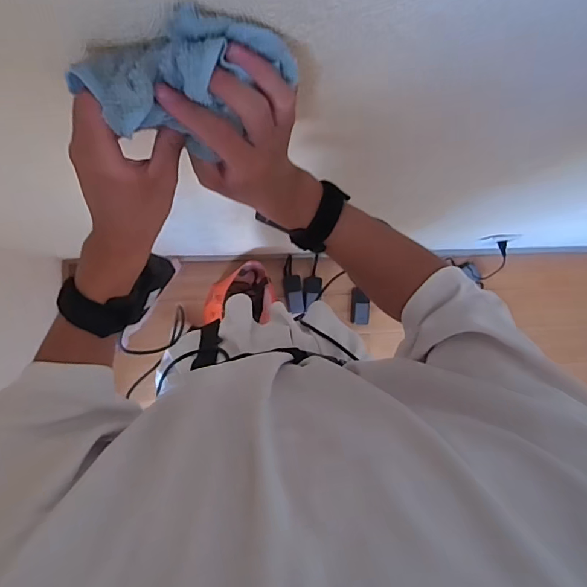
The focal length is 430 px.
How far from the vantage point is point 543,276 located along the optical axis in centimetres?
175.3

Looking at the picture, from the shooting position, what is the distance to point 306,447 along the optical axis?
0.929ft

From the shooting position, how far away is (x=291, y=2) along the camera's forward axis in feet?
0.78

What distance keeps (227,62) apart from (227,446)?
0.789ft

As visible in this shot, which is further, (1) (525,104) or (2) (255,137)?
(1) (525,104)

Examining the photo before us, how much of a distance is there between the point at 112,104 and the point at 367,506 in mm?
270

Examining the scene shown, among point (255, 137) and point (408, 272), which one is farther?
point (408, 272)

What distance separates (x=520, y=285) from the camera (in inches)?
71.29

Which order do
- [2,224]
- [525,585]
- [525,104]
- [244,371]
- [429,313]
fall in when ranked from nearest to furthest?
[525,585]
[429,313]
[244,371]
[2,224]
[525,104]

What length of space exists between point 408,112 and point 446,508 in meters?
1.23

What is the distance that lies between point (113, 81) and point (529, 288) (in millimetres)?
1895

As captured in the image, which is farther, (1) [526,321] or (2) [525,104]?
(1) [526,321]

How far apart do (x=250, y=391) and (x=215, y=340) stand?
0.819 feet

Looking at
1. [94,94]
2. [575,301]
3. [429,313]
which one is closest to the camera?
[94,94]

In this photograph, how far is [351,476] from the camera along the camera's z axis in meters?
0.26

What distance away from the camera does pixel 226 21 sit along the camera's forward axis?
243mm

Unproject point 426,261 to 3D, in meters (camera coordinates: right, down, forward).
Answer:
(0.129, -0.031, 0.421)

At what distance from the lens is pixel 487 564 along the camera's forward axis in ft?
0.66

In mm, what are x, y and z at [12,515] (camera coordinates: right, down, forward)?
(-157, 124, 243)

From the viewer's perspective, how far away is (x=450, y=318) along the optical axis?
0.38 m

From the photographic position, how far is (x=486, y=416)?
0.29 m

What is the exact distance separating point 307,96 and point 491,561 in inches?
12.68

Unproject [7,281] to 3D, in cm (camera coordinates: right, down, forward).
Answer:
(-47.7, -2.0, 72.5)
